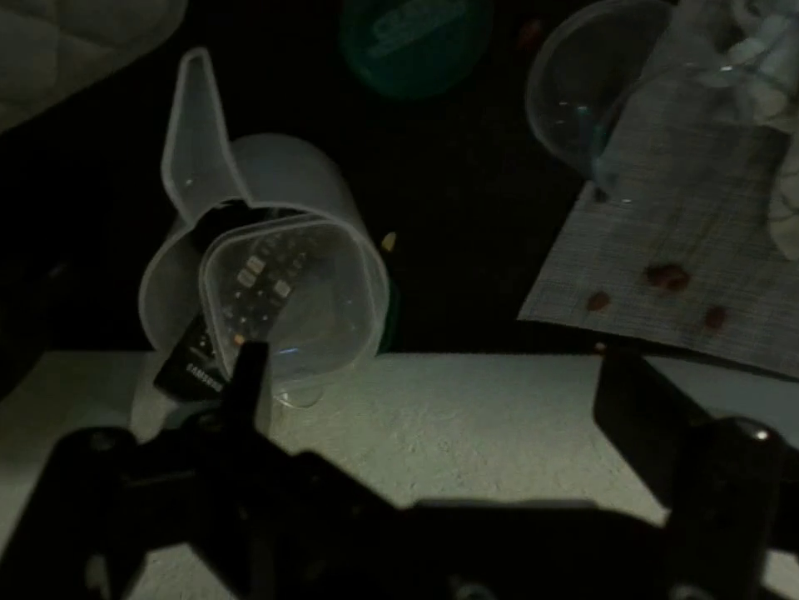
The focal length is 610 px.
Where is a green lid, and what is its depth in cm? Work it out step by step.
Location: (414, 42)
Opposite edges: (342, 49), (485, 49)
Span in the image = 485 - 342 = 143 px
Actual span ≈ 8.3 cm
Depth = focal length × actual span / span in the image = 610 × 8.3 / 143 = 35.4 cm
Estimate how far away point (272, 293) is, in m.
0.356
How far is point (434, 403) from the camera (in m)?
0.467
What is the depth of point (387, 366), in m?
0.498
